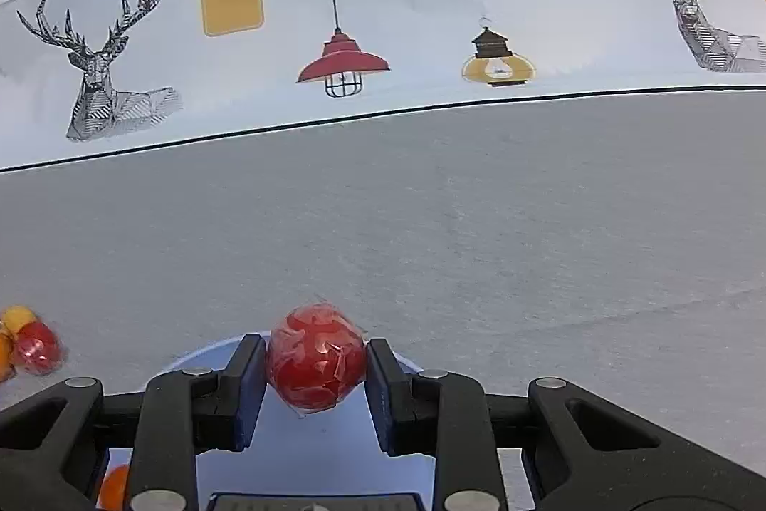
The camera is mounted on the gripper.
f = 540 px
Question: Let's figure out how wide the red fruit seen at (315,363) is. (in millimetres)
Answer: 28 mm.

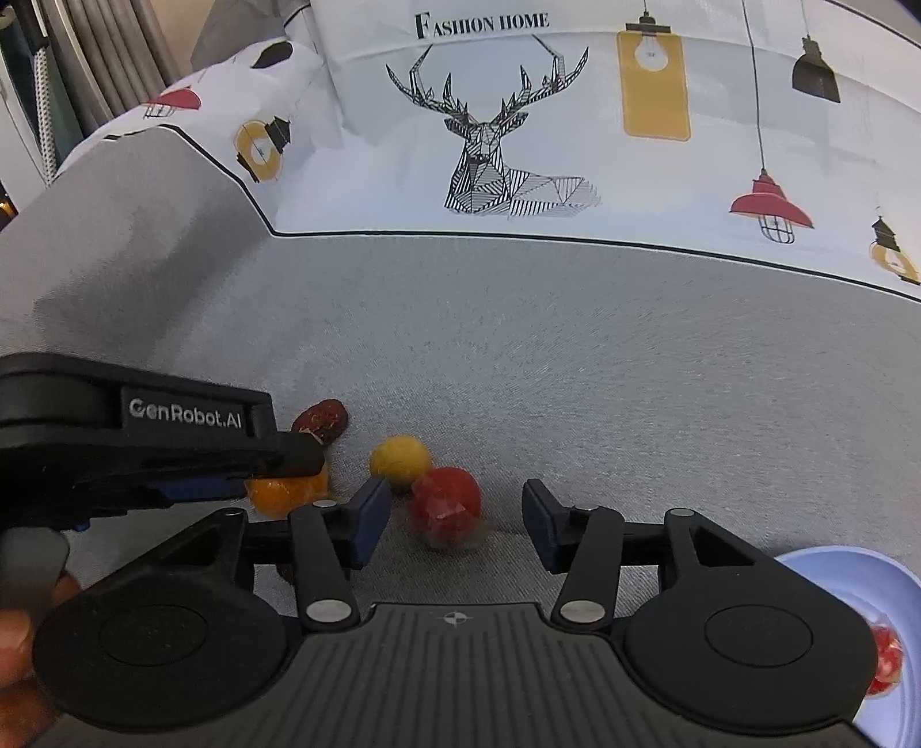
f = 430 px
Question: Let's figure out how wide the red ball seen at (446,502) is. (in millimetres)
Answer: 29 mm.

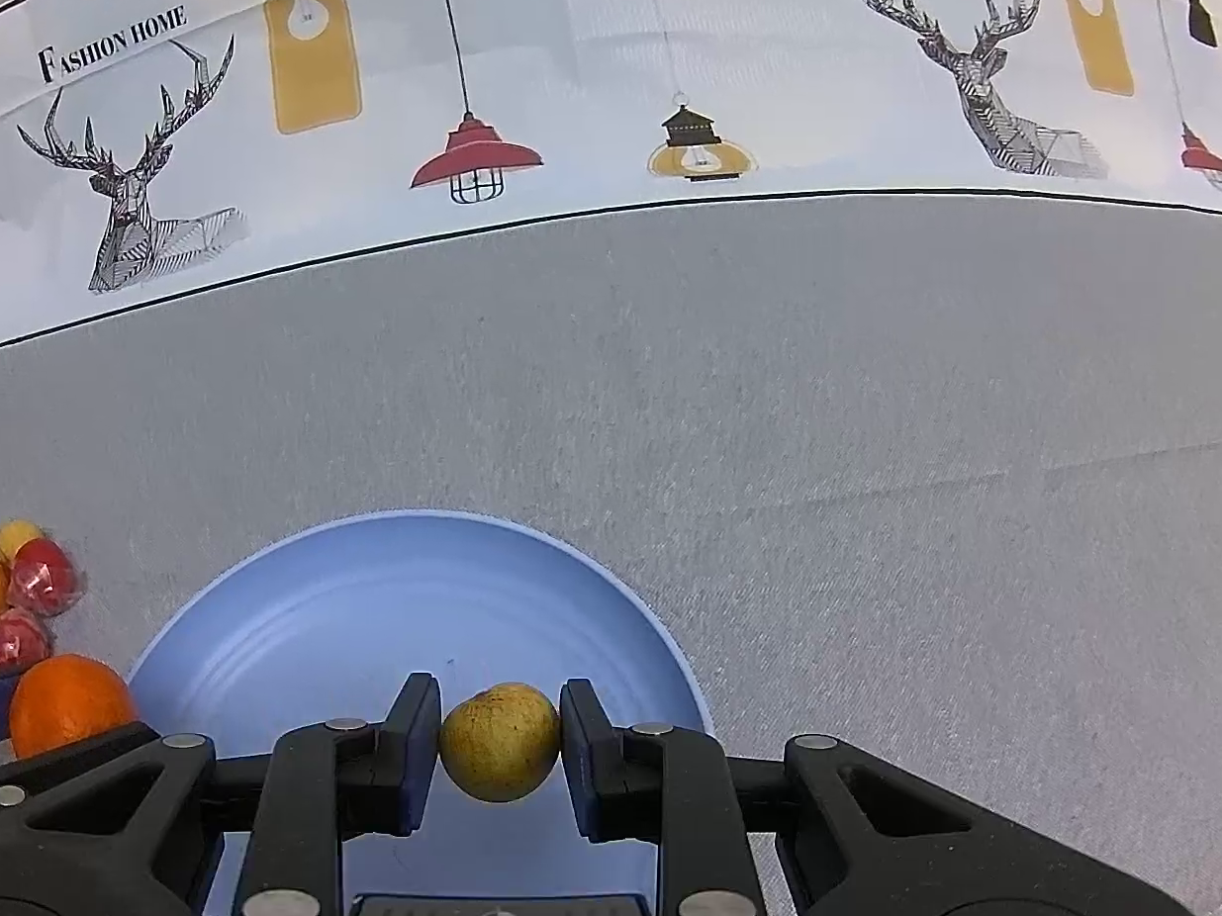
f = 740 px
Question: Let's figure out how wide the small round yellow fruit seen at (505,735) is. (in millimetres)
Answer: 23 mm.

